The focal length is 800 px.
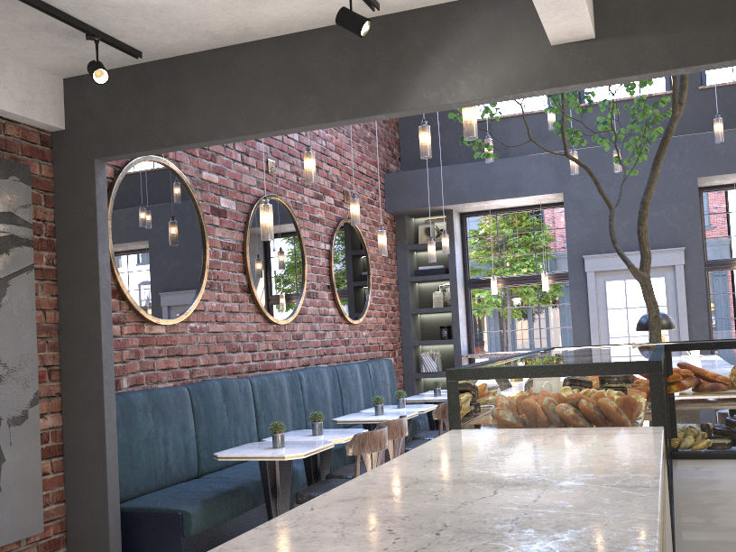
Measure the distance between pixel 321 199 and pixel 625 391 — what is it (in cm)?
677

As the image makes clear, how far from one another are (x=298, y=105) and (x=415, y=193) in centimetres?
609

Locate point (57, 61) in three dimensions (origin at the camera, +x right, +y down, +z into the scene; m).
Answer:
(-1.71, -1.18, 4.47)

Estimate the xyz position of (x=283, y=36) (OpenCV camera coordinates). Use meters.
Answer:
(-0.44, -1.25, 4.25)

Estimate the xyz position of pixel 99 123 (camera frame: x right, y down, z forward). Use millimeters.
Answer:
(-1534, -873, 4637)

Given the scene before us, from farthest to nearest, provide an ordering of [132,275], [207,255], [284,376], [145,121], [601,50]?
[284,376]
[207,255]
[132,275]
[145,121]
[601,50]

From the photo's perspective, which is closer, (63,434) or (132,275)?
(63,434)

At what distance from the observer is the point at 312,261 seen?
808cm

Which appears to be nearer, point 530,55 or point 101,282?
point 530,55

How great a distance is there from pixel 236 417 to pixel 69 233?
205 centimetres

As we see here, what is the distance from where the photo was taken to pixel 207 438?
5.65 metres

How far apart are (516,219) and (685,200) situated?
2205 millimetres

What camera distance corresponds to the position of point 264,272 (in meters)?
7.05

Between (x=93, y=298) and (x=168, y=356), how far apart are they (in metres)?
1.16

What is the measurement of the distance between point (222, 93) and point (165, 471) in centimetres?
244

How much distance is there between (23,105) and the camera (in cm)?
443

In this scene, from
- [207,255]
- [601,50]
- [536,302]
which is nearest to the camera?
[601,50]

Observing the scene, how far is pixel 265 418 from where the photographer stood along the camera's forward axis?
6.49m

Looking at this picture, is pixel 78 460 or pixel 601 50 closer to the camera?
pixel 601 50

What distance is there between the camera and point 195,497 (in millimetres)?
4797

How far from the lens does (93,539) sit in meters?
4.50

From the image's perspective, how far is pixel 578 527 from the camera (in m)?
0.93

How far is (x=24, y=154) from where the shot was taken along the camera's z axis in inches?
179
